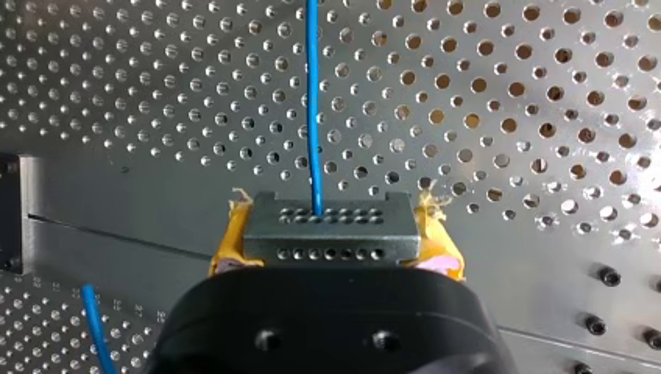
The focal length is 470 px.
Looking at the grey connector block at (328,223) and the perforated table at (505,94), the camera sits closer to the grey connector block.
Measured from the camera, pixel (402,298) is 8.3 cm away.
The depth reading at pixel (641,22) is 25.1 cm.
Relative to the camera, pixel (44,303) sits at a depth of 39.9 cm.
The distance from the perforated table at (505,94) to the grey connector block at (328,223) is 20.5 cm.
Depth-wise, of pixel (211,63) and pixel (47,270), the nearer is pixel (211,63).
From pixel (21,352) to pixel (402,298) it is 45.1 cm.
